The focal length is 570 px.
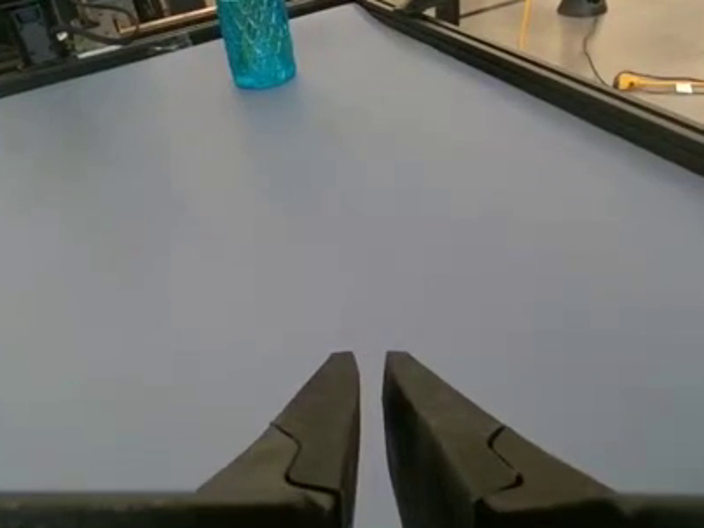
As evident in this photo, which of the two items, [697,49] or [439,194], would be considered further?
[697,49]

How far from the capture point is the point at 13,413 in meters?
0.238

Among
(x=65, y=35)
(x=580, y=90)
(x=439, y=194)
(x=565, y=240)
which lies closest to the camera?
(x=565, y=240)

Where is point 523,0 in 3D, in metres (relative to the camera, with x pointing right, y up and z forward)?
(0.877, 1.352, 2.992)

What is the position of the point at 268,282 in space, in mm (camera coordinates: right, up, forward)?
(-44, -10, 291)

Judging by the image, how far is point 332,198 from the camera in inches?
13.61

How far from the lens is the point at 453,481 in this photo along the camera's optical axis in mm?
69

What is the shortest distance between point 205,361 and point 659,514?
0.235m

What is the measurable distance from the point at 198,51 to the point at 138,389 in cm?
44.4

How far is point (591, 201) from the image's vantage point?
31.7 centimetres

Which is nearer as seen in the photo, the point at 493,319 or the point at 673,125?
the point at 493,319

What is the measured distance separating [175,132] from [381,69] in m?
0.182

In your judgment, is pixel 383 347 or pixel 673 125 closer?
pixel 383 347

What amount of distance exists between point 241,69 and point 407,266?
1.004 ft

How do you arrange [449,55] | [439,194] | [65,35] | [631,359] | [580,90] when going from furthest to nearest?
[65,35]
[449,55]
[580,90]
[439,194]
[631,359]

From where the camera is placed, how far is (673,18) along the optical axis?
262.5 centimetres

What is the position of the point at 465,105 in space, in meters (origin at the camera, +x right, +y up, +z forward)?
(0.082, 0.115, 0.422)

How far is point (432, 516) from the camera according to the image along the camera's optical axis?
0.255ft

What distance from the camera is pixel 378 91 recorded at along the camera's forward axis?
0.456 meters

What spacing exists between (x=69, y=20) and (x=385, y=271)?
0.547 meters

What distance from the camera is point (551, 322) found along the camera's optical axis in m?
0.252

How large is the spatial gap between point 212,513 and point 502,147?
0.365m

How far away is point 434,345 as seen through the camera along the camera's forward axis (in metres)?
0.248
